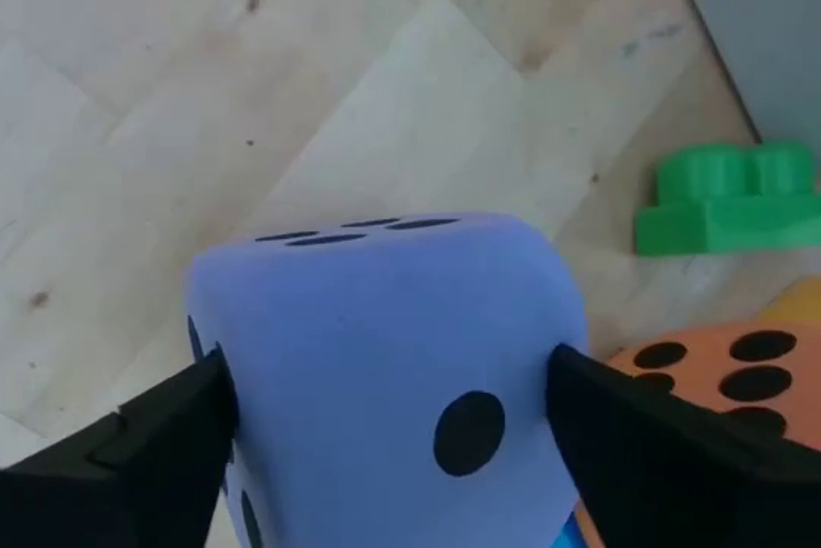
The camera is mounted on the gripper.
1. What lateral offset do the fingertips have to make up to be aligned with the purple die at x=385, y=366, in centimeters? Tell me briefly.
Close to 0.3 centimeters to the left.
